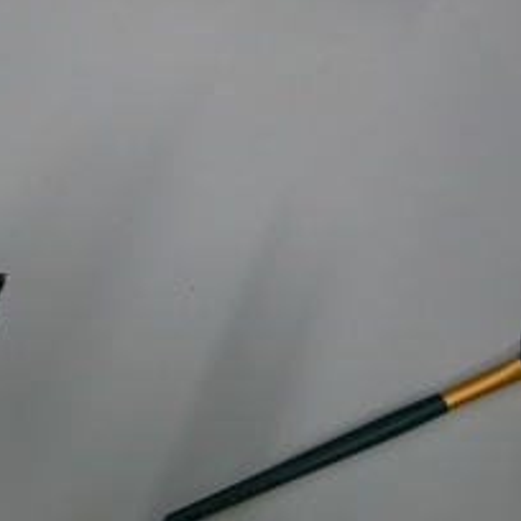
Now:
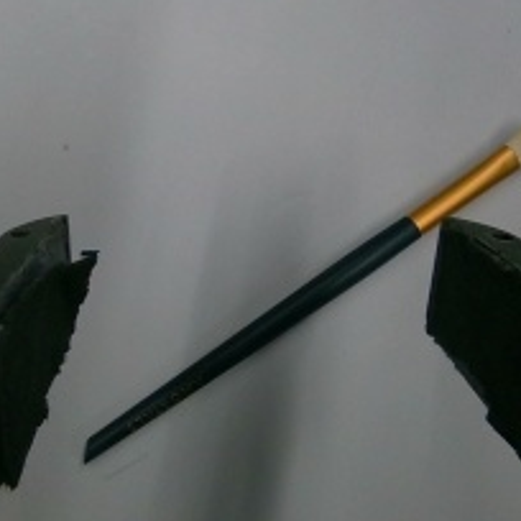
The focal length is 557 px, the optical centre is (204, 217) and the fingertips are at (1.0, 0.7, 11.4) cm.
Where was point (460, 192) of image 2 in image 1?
[480, 385]
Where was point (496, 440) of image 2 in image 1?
out of view
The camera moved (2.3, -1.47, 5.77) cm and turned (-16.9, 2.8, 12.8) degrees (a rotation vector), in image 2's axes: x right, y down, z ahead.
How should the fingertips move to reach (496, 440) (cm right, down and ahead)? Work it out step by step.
Same point in image 1: out of view, so can't triangulate
Depth ~ 14.9 cm
Right of the camera = (x - centre x) * depth / focal length = (496 - 204) * 14.9 / 557 = 7.8 cm
Down from the camera = (y - centre y) * depth / focal length = (440 - 217) * 14.9 / 557 = 6.0 cm
Offset = (right, down, depth) - fingertips = (7.8, 6.0, 14.9) - (1.0, 0.7, 11.4) = (6.8, 5.3, 3.5) cm
Between the fingers? no
